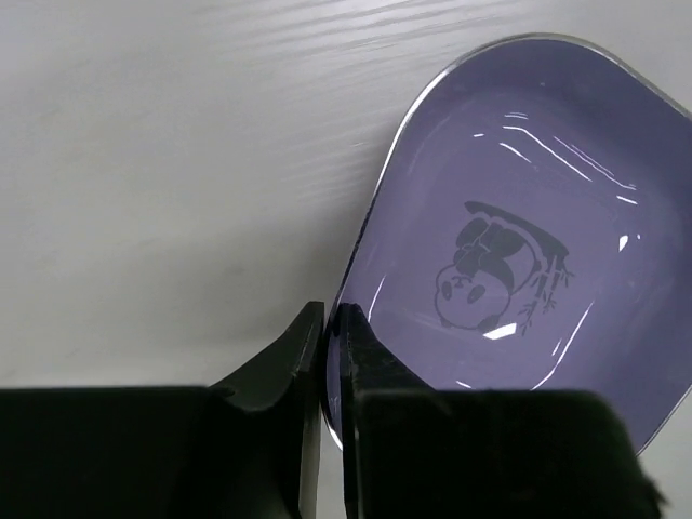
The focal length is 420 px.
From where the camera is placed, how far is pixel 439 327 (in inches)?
6.92

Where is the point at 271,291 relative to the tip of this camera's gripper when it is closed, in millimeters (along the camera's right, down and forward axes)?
(-25, -6, 18)

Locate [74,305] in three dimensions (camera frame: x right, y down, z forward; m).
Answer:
(-0.107, 0.016, 0.164)

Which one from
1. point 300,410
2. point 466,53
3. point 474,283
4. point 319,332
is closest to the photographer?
point 300,410

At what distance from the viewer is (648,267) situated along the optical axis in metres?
0.176

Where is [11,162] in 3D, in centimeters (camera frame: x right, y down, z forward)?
(-11.9, -3.6, 14.8)

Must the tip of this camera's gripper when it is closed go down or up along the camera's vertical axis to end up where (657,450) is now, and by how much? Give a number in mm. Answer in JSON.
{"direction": "down", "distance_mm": 74}

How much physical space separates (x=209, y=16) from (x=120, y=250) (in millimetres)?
89

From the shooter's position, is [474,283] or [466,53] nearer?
[466,53]

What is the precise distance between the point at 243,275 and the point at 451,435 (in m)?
0.142

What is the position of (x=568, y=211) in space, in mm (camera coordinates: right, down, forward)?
(88, -22, 168)

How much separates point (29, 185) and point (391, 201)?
0.131 metres

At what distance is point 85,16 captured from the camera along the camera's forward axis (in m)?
0.137

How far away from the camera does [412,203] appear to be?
16.1 cm

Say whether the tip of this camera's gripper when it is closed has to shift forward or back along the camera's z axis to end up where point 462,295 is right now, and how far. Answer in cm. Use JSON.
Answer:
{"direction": "forward", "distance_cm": 2.4}

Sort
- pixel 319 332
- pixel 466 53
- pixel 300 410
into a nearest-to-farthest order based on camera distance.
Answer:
pixel 300 410
pixel 319 332
pixel 466 53

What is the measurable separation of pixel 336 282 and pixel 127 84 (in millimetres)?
102

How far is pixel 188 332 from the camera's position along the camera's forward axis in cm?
17.0

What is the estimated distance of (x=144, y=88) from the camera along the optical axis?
144mm

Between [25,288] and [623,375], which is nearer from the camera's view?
[25,288]

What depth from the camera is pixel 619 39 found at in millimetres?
148

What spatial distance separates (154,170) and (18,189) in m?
0.049

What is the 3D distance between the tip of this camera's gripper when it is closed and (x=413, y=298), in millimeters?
39

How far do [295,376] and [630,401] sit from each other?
0.577ft

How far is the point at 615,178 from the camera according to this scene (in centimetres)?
16.7

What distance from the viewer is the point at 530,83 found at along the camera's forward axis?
15.3 cm
